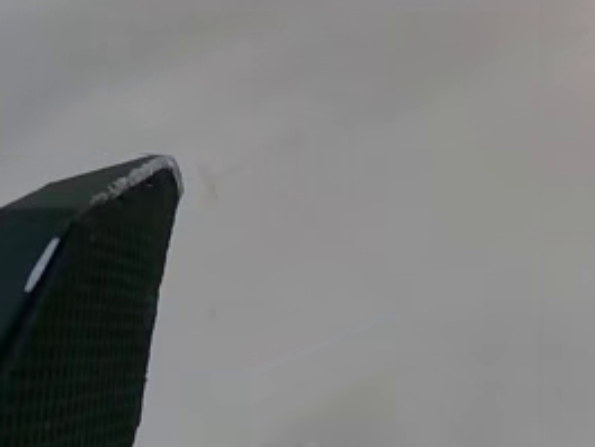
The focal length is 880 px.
**The surface at (510, 113) is how far from the camera in centimetres? Roughly is fine. Don't use digits.**
Eighteen centimetres

**Depth of the surface at (396, 254) from the viewer in centimetres? Roughly is fine. Don't use digits.**
Seventeen centimetres

**I'd like the distance from the camera to the surface at (450, 445). (in centimetres) Roughly is fine. Don't use digits.**
Fourteen centimetres

**What is the depth value of the surface at (443, 178) in centimetres? Roughly is fine. Don't use digits.**
Eighteen centimetres

**Depth of the surface at (223, 122) from the viewer in centimetres? Roughly is fine. Don't use digits.**
Twenty centimetres

**Find the distance between the surface at (102, 367) and the surface at (450, 445). (in centimetres) Roughly is fine. Don't use digits.**
Eight centimetres

**What is the depth value of the surface at (102, 367) in centimetres? Roughly is fine. Don't use digits.**
Eight centimetres

